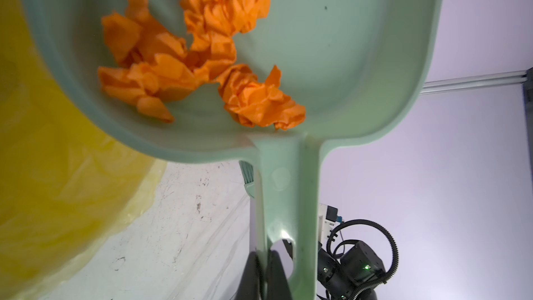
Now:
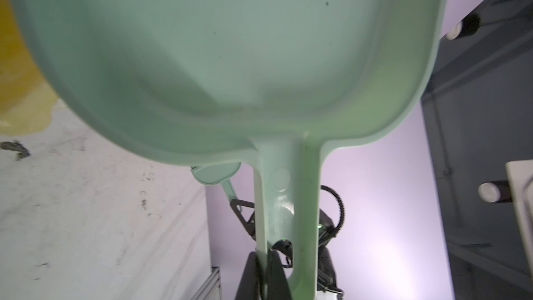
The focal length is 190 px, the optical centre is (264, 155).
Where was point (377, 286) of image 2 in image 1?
out of view
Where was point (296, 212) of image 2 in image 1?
moved
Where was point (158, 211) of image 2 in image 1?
[209, 214]
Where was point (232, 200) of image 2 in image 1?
hidden
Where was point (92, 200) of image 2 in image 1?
[159, 203]
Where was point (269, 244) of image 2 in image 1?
on the gripper
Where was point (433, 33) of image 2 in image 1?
moved
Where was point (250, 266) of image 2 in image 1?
on the gripper
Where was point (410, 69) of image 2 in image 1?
moved
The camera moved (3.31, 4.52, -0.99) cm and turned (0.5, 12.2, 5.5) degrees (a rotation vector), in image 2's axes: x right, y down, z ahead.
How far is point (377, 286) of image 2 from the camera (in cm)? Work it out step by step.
Same point in image 1: out of view, so can't triangulate
Depth by eye ≈ 76.7 cm
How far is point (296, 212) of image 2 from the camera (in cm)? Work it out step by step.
Same point in image 1: it moved, so can't triangulate
Depth by eye ≈ 9.0 cm
